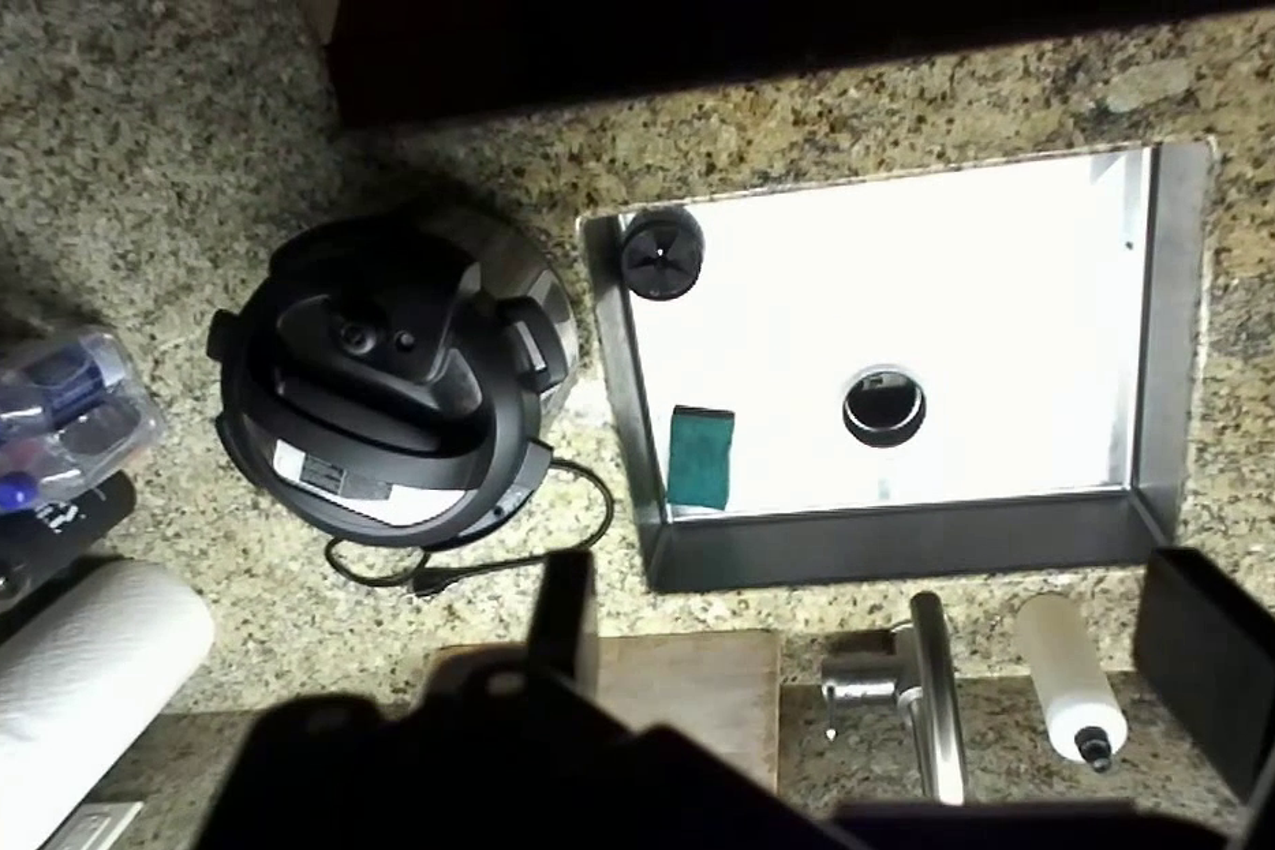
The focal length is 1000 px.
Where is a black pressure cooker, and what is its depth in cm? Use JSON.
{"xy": [395, 384], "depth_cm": 68.1}
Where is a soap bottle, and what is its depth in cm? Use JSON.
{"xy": [1064, 670], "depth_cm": 90.8}
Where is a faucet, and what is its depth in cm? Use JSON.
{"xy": [933, 697], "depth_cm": 69.1}
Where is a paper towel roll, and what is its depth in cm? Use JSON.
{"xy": [53, 711], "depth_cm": 88.8}
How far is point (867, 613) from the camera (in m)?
1.024
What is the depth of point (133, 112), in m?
0.858
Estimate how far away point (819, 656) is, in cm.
104.1
